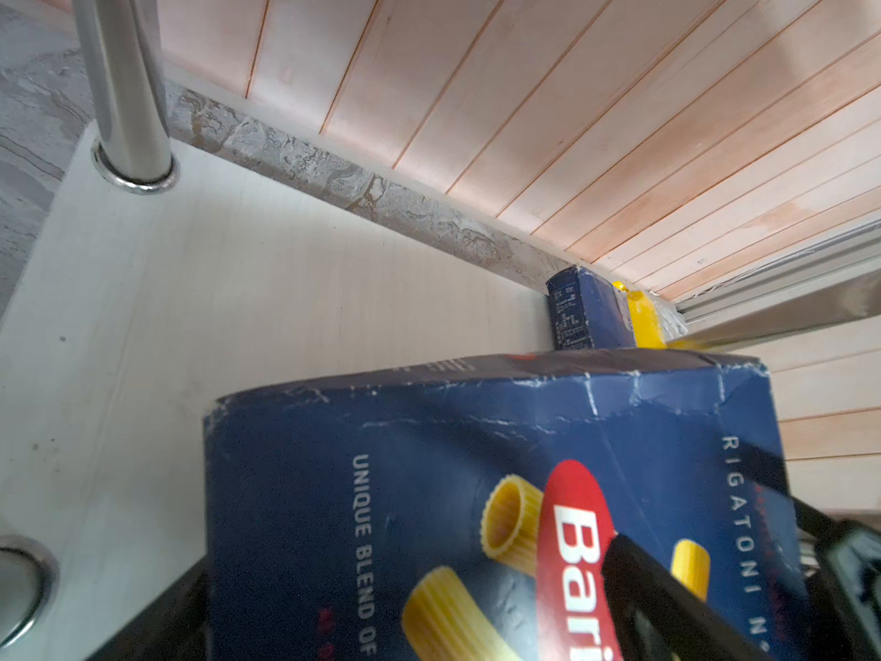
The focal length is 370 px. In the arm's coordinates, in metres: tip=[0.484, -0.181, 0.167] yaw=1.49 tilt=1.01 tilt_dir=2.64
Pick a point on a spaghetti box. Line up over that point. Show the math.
Spaghetti box: at (588, 304)
Spot straight below the gripper: (418, 555)
Error right in the picture ≈ 0.186 m
Error up in the picture ≈ 0.145 m
Picture right, in the arm's axes = (cos(yaw), sin(yaw)) = (cos(1.49), sin(1.49)) = (0.081, 0.997)
Picture up, in the arm's axes = (-sin(yaw), cos(yaw)) = (-0.997, 0.081)
Move = error right × picture right + error up × picture up = 0.186 × (0.081, 0.997) + 0.145 × (-0.997, 0.081) = (-0.129, 0.197) m
New position = tip + move = (0.484, -0.181) + (-0.129, 0.197) = (0.355, 0.016) m
Distance to move = √((-0.129)² + 0.197²) = 0.235 m
Lined up to begin with (within 0.02 m)? 0.235 ≥ 0.02, so no
